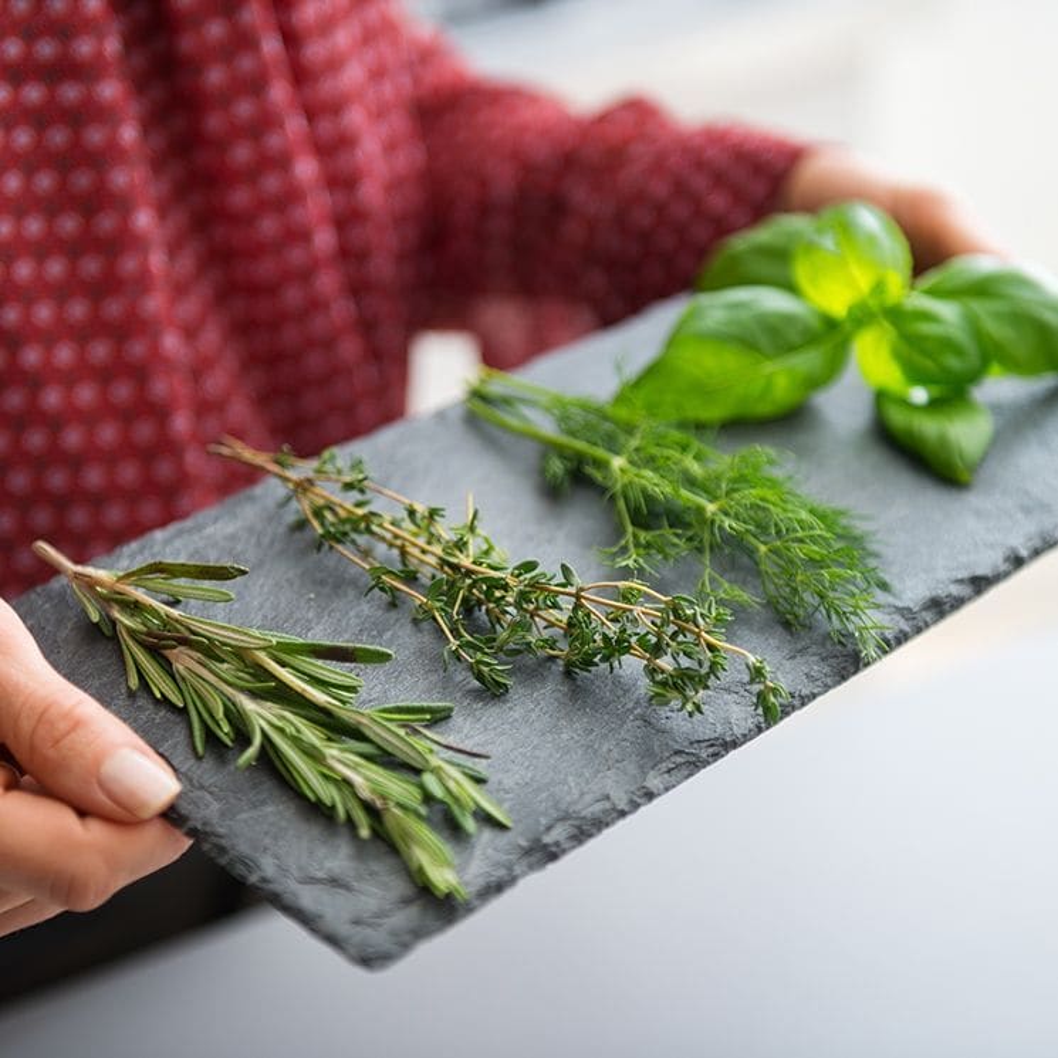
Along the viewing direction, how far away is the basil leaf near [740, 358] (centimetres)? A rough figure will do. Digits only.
54
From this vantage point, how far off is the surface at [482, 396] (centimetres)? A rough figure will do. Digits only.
56
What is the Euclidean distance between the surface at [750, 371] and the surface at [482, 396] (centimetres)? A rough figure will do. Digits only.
7
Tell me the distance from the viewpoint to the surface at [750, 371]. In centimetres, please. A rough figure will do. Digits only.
54
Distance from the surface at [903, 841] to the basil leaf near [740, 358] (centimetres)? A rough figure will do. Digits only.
14
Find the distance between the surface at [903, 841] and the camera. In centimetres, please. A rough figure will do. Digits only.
58
